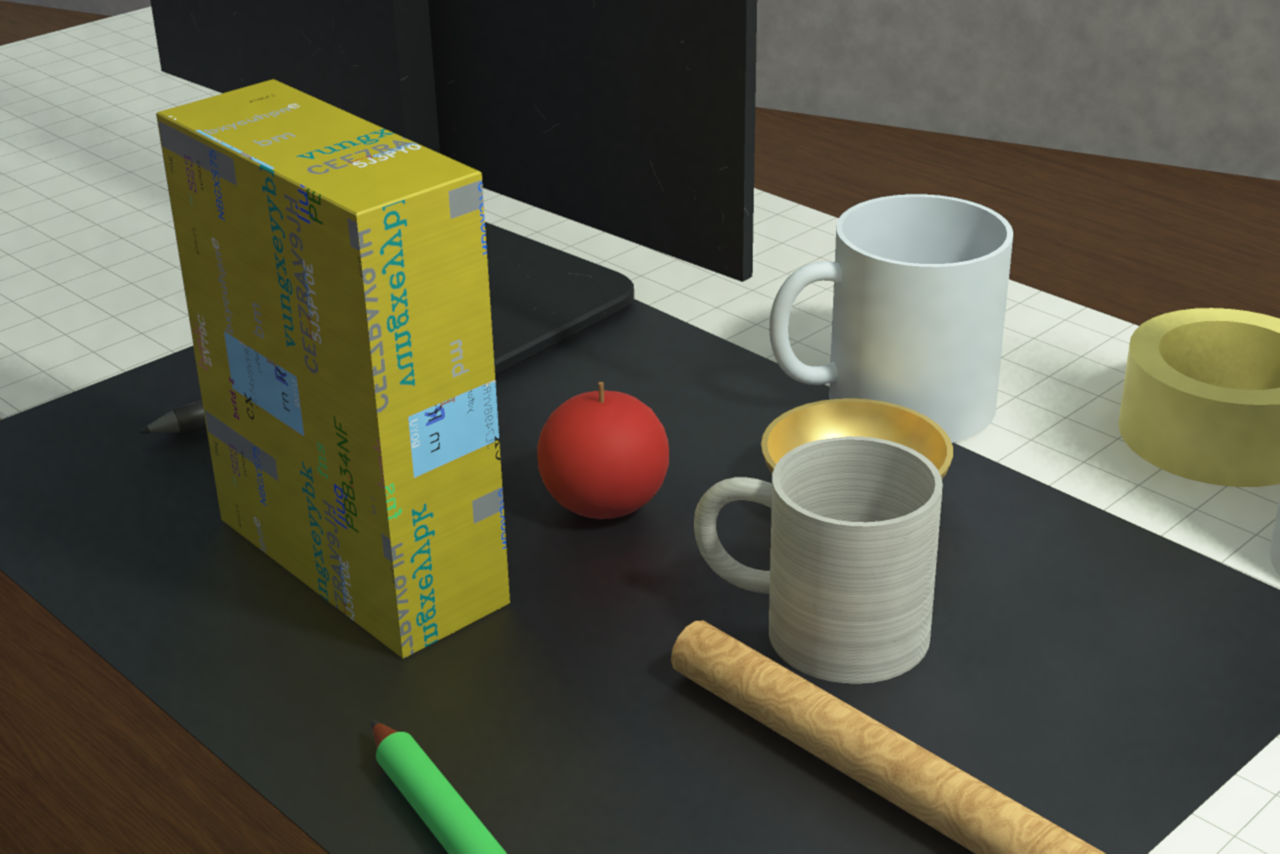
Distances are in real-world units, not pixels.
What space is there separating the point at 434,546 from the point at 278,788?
124mm

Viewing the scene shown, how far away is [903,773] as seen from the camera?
0.697 meters

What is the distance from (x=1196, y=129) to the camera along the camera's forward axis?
10.103ft

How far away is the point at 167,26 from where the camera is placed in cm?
119.0

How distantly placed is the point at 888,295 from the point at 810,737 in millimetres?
273

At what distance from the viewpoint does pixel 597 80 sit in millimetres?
936

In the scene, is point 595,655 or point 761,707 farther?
point 595,655

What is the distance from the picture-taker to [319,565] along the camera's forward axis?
0.830 m

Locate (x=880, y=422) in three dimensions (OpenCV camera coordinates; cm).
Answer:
(12.5, -0.2, 93.2)

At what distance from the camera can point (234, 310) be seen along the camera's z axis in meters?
0.801

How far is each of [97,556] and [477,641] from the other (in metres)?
0.203

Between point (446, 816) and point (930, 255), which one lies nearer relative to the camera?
point (446, 816)

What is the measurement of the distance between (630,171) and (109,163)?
1.746ft

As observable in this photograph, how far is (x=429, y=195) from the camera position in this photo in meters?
0.711

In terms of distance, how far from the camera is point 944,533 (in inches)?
34.58

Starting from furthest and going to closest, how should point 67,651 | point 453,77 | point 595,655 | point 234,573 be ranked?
1. point 67,651
2. point 453,77
3. point 234,573
4. point 595,655

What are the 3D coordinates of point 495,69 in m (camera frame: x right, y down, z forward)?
(-0.079, -0.196, 0.987)
